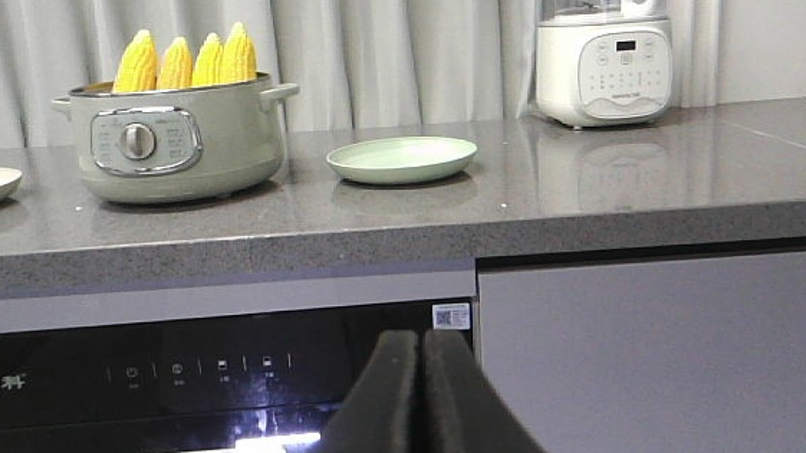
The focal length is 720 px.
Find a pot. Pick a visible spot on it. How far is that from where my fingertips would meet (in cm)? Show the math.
Where the fingertips would meet: pixel (423, 386), depth ~ 12.0 cm
Pot: pixel (153, 147), depth ~ 78.4 cm
Forward = object depth - fingertip depth = 78.4 - 12.0 = 66.4 cm
Right of the fingertips ~ -29.4 cm
Down from the fingertips ~ -9.5 cm
Total distance = sqrt(forward**2 + right**2 + down**2) = sqrt(66.4**2 + (-29.4)**2 + (-9.5)**2) = 73.2 cm
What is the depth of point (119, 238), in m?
0.74
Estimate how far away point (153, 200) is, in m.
0.82
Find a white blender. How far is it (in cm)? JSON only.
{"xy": [602, 26], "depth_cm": 110.8}
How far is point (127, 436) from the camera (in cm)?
78.1
